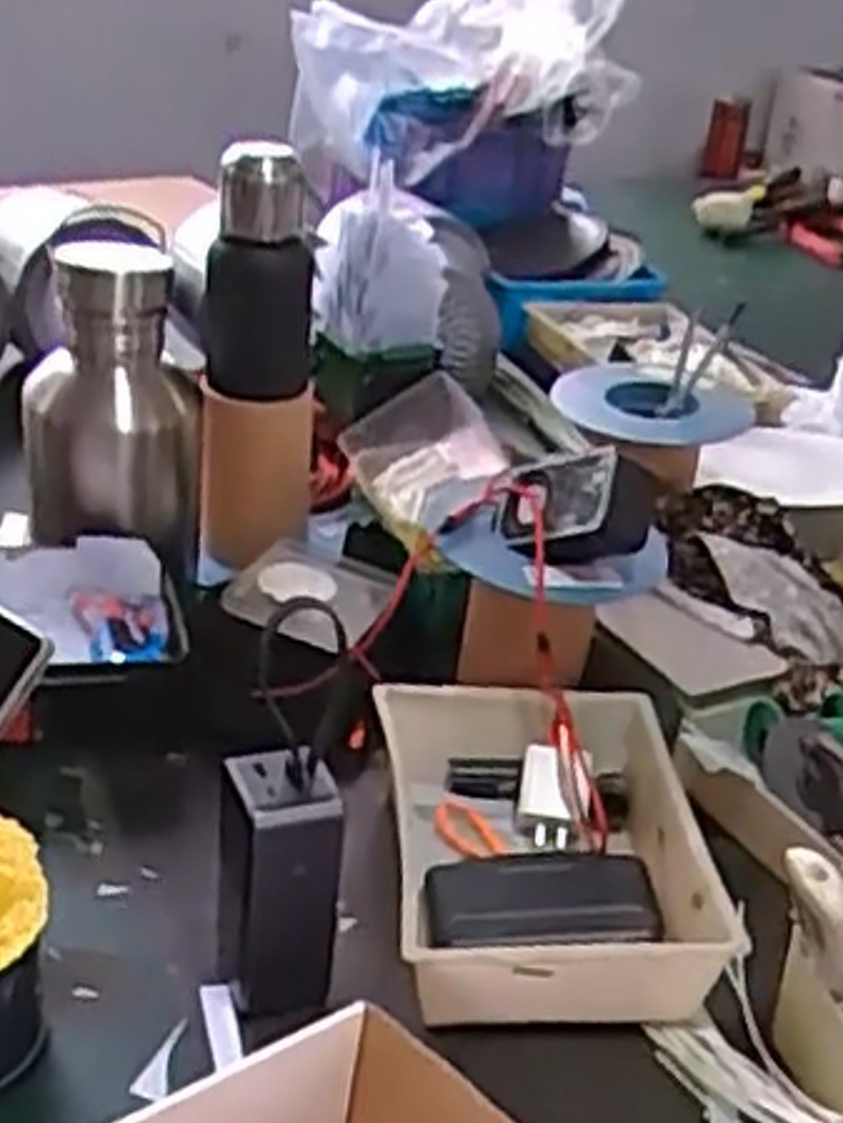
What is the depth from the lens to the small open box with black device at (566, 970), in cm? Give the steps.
Edges: (399, 927), (745, 927)
True span across the line of sight ≈ 19.7 cm
Apparent span = 745 - 399 = 346 px
Focal length ≈ 1500 px
Depth = focal length · true span / apparent span = 1500 · 19.7 / 346 = 85.4 cm
